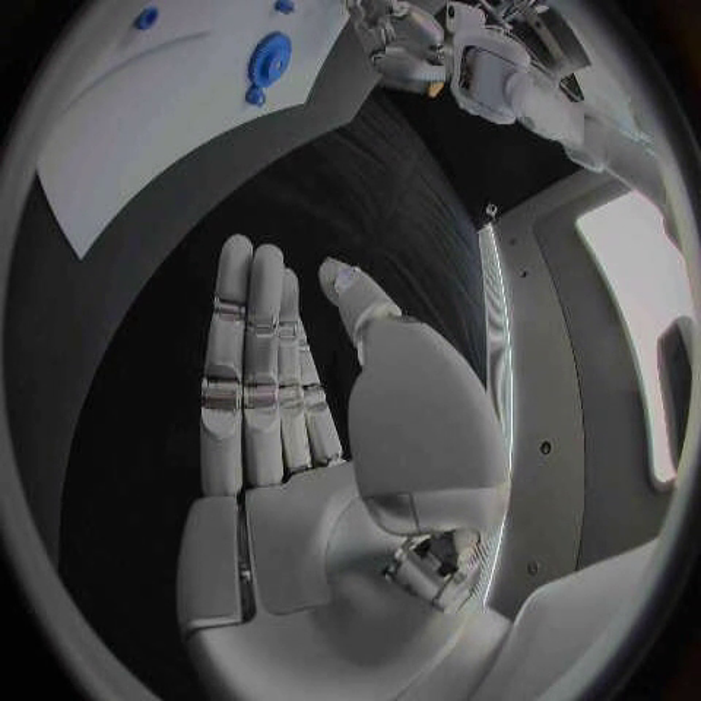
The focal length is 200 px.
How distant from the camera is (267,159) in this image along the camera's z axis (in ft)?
1.071

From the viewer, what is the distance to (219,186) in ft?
0.807

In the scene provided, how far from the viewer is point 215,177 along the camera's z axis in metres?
0.220

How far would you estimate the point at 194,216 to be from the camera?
235 mm

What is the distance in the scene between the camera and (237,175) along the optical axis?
0.272 meters

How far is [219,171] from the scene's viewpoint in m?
0.220
